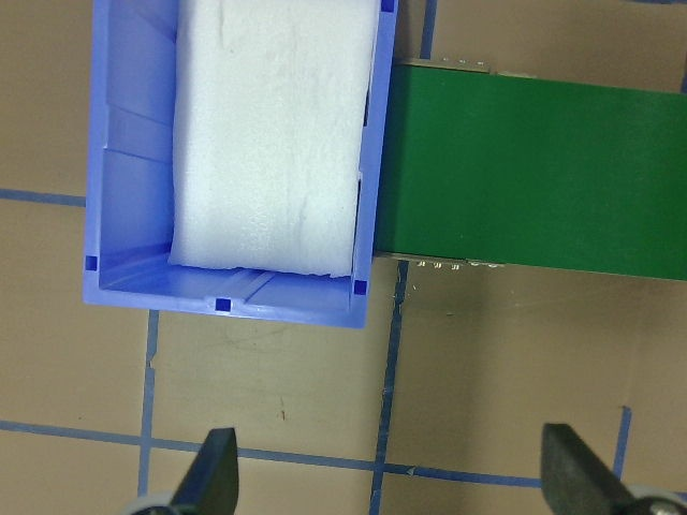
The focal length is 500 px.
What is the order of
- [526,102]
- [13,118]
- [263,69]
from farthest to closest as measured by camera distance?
[13,118], [263,69], [526,102]

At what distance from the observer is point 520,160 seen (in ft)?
1.368

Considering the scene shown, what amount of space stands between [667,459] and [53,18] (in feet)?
2.446

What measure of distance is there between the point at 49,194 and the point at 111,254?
0.575 feet

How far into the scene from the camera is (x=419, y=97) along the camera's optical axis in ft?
1.353

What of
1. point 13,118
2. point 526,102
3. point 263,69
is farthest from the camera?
point 13,118

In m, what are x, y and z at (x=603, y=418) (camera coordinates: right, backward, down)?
(0.256, -0.510, 0.165)

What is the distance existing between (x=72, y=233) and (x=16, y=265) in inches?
2.66

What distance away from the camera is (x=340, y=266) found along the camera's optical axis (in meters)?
0.460

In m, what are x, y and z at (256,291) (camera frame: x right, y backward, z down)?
(-0.075, -0.393, 0.027)

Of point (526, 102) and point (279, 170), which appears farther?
point (279, 170)

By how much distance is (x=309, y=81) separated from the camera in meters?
0.443

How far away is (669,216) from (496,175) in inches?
5.83

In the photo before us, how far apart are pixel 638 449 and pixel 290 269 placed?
40.0 centimetres

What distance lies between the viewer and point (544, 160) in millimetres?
417

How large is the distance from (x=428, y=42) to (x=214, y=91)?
0.660 feet

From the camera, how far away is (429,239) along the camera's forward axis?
1.381ft

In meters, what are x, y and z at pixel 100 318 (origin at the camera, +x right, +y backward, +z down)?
(-0.254, -0.505, 0.062)

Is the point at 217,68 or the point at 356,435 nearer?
the point at 217,68

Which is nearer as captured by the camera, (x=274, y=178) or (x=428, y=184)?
(x=428, y=184)

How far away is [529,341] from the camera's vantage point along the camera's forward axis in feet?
1.644

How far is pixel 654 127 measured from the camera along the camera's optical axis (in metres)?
0.412

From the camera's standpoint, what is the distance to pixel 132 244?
406mm
